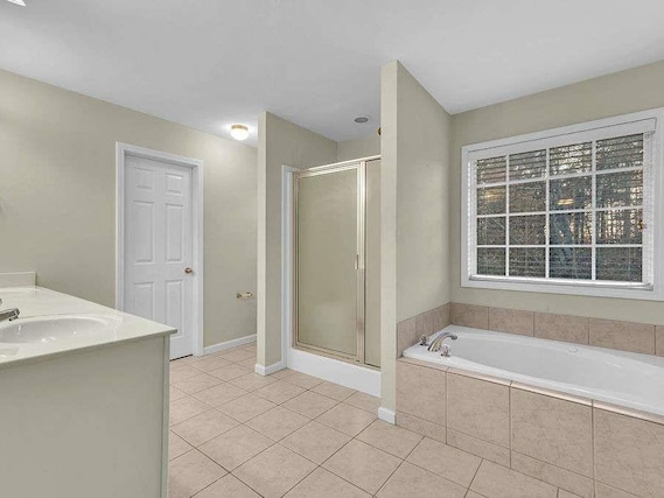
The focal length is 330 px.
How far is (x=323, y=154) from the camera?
12.0ft

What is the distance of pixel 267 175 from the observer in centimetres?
298

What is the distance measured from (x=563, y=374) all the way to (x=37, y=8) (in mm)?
3860

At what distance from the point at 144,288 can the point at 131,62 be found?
6.33 feet

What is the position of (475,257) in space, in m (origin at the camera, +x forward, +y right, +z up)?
(2.95, 1.27, -0.07)

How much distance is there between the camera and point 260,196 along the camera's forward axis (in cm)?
301

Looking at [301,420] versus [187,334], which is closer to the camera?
[301,420]

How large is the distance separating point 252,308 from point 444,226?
2.41 m

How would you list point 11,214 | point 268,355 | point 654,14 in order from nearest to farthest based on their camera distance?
point 654,14 < point 11,214 < point 268,355

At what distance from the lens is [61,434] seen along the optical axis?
0.98 meters

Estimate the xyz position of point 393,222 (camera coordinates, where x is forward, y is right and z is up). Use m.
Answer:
(2.20, 0.41, 0.18)

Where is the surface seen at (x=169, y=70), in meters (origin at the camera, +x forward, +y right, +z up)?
(2.27, -1.15, 1.26)

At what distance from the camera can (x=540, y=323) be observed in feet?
8.43

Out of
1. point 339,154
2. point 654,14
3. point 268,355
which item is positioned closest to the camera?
point 654,14

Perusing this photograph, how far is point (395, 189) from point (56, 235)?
256 centimetres

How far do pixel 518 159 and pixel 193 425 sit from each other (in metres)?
3.16

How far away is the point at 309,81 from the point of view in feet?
8.04

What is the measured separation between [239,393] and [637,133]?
3405 millimetres

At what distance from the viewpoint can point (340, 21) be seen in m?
1.80

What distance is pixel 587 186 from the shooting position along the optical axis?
8.10ft

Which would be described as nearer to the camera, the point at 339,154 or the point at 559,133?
the point at 559,133

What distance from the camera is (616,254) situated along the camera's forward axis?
2.37 m

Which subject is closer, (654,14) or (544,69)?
(654,14)
